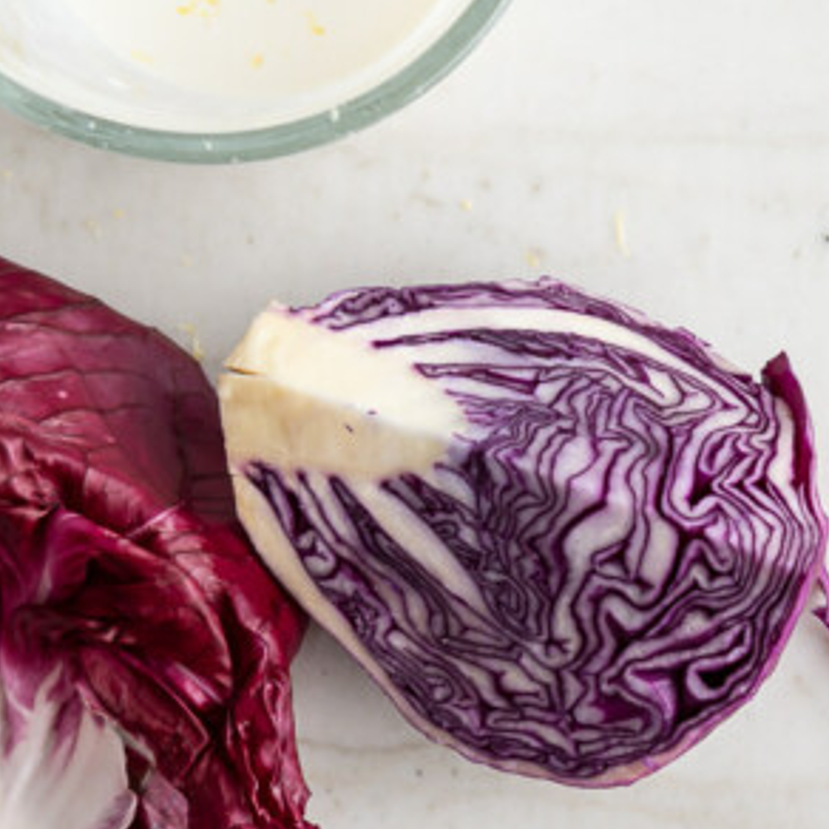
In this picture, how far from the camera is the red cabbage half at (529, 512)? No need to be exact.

0.62 m

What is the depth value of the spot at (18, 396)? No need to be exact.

0.61 m

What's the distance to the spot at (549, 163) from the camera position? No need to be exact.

0.66 m

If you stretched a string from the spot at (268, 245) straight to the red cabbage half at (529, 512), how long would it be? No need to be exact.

0.08 m

